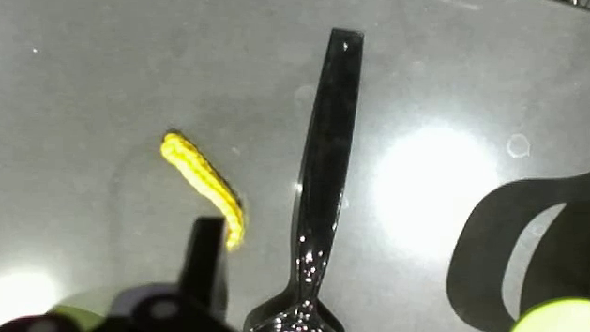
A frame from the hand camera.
Range to the black spoon located at 330,159, in mm? A rough figure will do. Format: JSON
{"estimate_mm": 361}
I'm checking: point 219,7 further than 100 millimeters from the camera? Format: JSON
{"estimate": true}
What is the distance between the camera and point 567,125, in mm? A rough figure will do. Format: JSON
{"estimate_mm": 348}
Estimate the distance from the camera to point 141,26. Measure in mm. A rough figure will do. Format: JSON
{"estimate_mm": 350}
How far off is point 362,80 from whoever took this picture, in mm? A rough figure will do. Format: JSON
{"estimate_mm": 350}
Tell me the distance from the camera to point 458,100. Measure in mm. A rough figure will do. Format: JSON
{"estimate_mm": 349}
